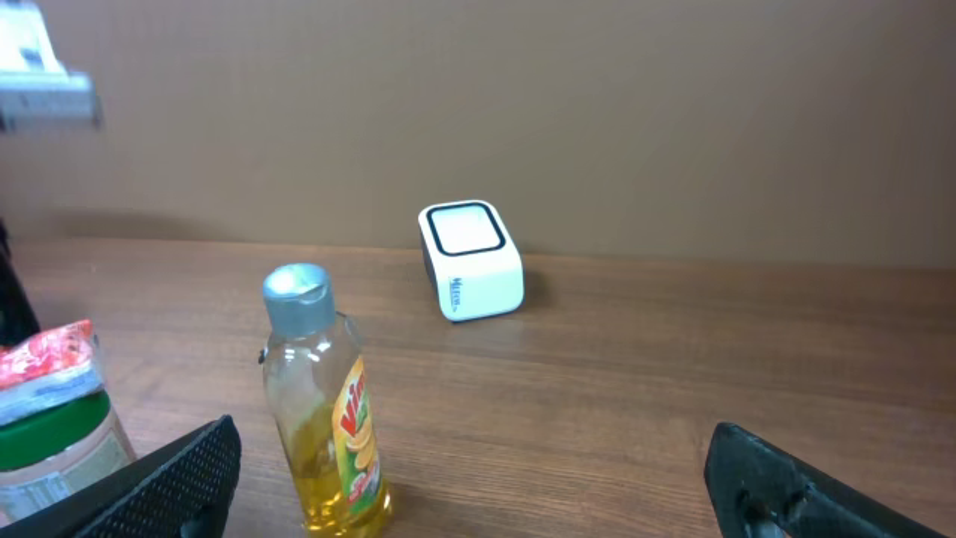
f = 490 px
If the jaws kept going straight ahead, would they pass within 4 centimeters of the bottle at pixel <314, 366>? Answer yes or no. no
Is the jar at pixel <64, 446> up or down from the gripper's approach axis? Move the gripper down.
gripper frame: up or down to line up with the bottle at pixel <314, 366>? The gripper should go down.
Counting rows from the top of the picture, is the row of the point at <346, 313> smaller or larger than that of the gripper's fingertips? The row number is smaller for the point at <346, 313>.
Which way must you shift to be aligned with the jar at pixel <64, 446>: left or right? Pretty sure it's left.
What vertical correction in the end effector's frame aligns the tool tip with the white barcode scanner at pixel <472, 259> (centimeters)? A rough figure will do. It's 12 centimeters down in the gripper's frame.
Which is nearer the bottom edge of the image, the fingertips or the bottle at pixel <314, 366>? The fingertips are closer to the bottom edge than the bottle at pixel <314, 366>.
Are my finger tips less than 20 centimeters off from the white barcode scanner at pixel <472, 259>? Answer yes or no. no
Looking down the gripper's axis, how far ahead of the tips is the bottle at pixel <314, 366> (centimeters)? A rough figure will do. 11 centimeters.
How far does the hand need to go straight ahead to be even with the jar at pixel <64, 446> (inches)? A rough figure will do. Close to 3 inches.
